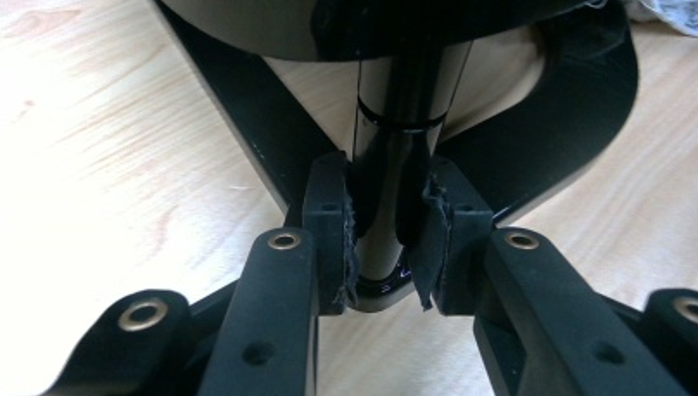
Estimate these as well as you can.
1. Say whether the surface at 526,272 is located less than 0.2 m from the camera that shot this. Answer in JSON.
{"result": true}
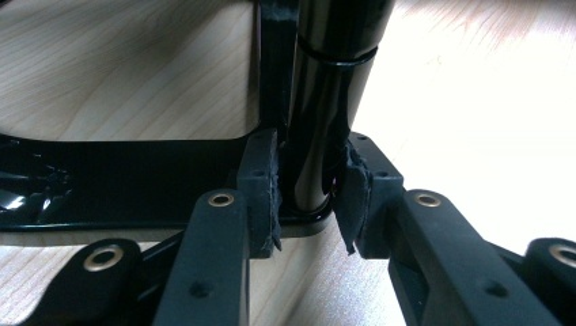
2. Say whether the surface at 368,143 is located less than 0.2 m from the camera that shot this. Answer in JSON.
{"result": true}
